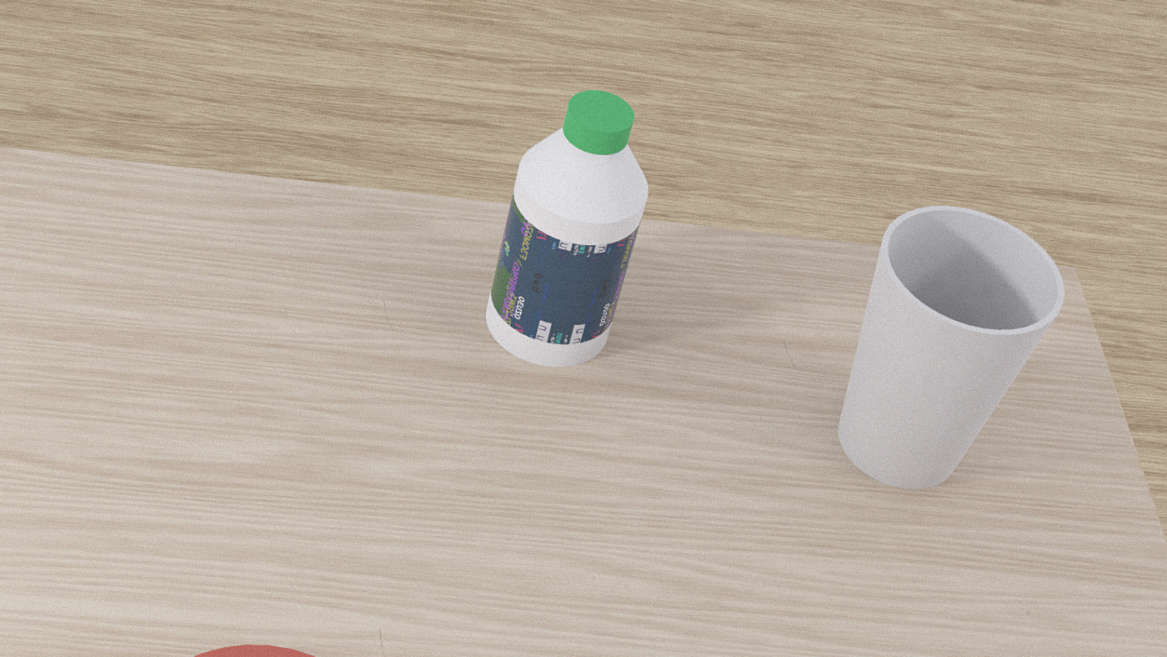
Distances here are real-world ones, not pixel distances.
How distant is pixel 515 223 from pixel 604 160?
0.055 m

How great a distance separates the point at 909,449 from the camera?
3.211ft

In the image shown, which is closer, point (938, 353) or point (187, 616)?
point (187, 616)

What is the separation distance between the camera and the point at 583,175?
37.31 inches

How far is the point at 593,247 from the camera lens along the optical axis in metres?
0.962

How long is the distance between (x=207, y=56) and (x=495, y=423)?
1.756 metres

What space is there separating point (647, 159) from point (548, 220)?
1.718 meters

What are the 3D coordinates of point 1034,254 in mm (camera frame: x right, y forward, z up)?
(204, 967, 33)

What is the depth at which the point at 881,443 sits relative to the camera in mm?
984

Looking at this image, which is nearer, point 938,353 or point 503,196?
point 938,353

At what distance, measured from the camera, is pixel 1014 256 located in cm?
97.5

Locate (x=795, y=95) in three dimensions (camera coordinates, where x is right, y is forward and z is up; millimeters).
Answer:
(281, 2826, 309)

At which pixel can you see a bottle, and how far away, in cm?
(568, 236), 95.7 cm

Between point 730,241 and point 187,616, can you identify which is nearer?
point 187,616

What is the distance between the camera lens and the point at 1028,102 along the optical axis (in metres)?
2.921

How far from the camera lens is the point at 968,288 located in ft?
3.266

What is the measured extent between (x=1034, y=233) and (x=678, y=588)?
187.4 centimetres

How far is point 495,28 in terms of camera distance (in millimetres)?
2801
